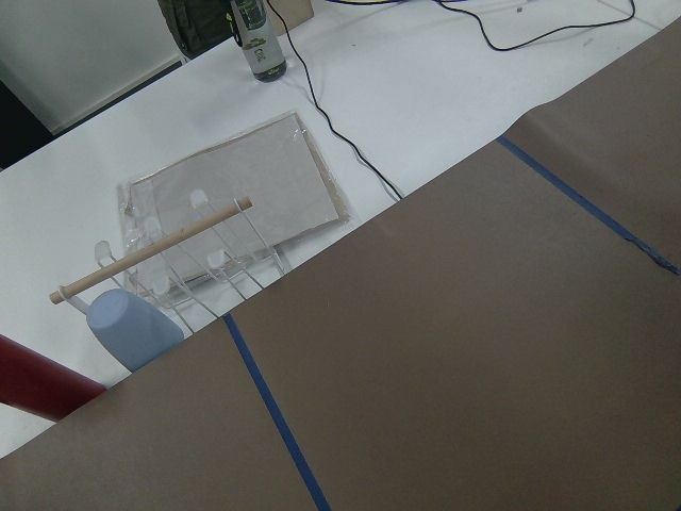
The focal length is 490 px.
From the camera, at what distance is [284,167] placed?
0.824 meters

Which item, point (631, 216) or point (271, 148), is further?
point (271, 148)

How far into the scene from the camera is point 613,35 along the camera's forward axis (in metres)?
0.818

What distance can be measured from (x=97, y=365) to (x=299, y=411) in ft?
1.228

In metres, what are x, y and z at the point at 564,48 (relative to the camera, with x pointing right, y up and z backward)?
(0.375, 0.353, -0.829)

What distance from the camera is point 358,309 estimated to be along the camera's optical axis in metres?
0.544

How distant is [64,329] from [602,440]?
0.734 metres

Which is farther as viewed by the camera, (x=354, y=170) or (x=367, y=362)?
(x=354, y=170)

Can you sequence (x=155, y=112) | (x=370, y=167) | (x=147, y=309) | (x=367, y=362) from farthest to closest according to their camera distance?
(x=155, y=112) → (x=370, y=167) → (x=147, y=309) → (x=367, y=362)

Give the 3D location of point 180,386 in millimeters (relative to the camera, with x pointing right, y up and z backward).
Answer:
(-177, -141, -544)

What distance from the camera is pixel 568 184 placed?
56.2 centimetres

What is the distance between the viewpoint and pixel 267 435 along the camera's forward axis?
1.618 feet

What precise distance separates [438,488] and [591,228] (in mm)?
310

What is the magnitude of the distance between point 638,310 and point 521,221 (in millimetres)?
146

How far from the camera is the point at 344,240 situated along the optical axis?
59.7cm

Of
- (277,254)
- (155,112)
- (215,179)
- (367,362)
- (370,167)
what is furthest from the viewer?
(155,112)

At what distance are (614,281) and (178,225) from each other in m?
0.636

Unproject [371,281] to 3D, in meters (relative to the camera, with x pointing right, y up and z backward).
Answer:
(0.035, -0.026, -0.558)

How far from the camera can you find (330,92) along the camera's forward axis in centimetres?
91.2

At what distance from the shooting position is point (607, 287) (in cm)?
48.9

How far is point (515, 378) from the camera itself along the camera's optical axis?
46.6 cm

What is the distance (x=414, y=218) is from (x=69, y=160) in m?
0.761

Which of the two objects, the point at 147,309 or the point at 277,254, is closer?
the point at 147,309
